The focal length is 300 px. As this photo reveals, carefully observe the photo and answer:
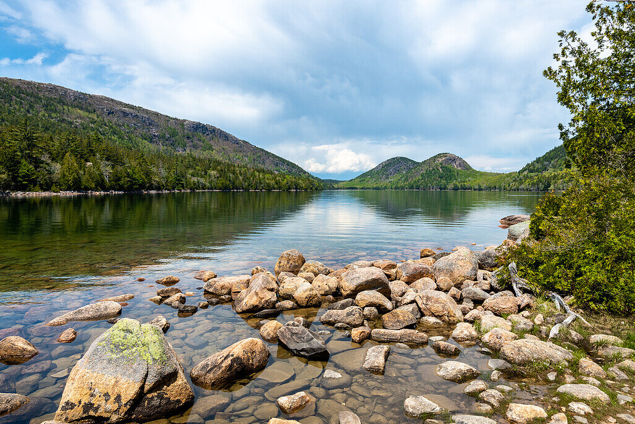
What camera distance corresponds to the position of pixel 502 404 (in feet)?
24.9

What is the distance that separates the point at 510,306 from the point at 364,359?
7.67m

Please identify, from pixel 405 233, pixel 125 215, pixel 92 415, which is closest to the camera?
pixel 92 415

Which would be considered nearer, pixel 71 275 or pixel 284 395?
pixel 284 395

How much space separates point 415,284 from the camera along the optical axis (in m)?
17.5

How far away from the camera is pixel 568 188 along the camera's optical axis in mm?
15263

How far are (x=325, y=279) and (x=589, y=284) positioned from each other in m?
11.7

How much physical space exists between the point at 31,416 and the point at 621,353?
1645 cm

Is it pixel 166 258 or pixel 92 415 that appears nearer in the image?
pixel 92 415

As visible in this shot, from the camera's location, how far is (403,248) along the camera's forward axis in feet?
104

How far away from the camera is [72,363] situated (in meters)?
9.94

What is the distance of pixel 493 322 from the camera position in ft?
39.9

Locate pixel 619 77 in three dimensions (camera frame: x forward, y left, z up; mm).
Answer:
(15491, -15814, 7015)

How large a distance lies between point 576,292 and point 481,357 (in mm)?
5541

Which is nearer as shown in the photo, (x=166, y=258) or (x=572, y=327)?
(x=572, y=327)

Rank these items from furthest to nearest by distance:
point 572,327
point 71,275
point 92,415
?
point 71,275 > point 572,327 > point 92,415

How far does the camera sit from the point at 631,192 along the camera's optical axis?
1234 centimetres

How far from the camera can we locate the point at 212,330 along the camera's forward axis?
12.7 metres

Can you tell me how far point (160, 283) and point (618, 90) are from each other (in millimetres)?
27435

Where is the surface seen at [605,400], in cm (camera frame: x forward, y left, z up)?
(710, -688, -450)

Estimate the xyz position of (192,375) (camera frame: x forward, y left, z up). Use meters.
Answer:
(9.13, 3.79, -4.95)

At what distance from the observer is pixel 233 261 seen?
25.4 metres

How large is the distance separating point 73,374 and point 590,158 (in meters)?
23.6
